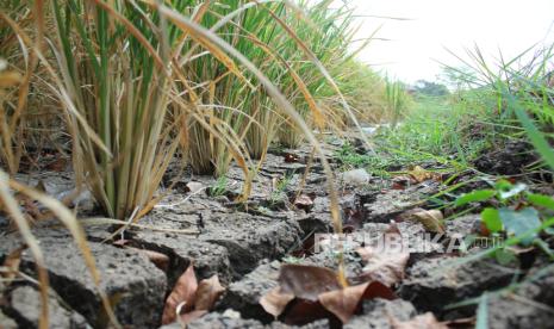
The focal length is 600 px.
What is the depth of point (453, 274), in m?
0.60
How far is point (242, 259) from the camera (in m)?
0.78
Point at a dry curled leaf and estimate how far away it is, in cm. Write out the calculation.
Position in the image: (317, 296)
Edges: (260, 299), (393, 295)
Size in pixels = sqrt((393 - 260)^2 + (299 - 295)^2) = 133 px
Physical size: about 13.8 cm
Depth = focal length * physical size / size in pixels = 600 * 13.8 / 133 = 62.3 cm
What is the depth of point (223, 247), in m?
0.77
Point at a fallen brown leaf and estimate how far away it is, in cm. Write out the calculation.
Position in the image: (352, 298)
Edges: (324, 306), (388, 289)
Size in pixels = sqrt((388 - 324)^2 + (306 - 289)^2) = 66 px
Physical size: about 6.6 cm
Depth = focal length * physical size / size in pixels = 600 * 6.6 / 66 = 60.0 cm
